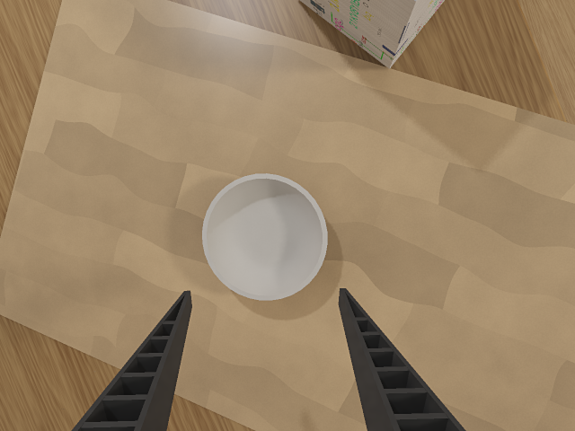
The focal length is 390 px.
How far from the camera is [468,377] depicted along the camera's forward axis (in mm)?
252

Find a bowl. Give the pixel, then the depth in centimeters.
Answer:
(264,236), 25.9 centimeters

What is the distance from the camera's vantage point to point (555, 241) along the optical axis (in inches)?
9.41

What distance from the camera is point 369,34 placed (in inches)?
8.55

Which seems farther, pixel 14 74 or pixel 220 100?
pixel 14 74

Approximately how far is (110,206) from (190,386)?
0.464 ft

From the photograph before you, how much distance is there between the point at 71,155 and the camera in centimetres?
27.8

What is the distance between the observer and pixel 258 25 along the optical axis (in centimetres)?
25.6

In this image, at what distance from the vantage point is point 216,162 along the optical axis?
26.4 cm

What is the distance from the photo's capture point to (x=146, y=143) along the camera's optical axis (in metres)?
0.270

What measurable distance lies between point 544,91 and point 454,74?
0.052 metres

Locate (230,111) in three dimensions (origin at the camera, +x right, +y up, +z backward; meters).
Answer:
(-0.038, 0.069, -0.260)

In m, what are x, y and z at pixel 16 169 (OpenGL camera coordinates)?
(-0.203, 0.035, -0.288)

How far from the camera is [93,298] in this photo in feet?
0.933

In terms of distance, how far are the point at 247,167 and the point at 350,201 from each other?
0.072 metres

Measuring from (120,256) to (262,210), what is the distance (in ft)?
0.363
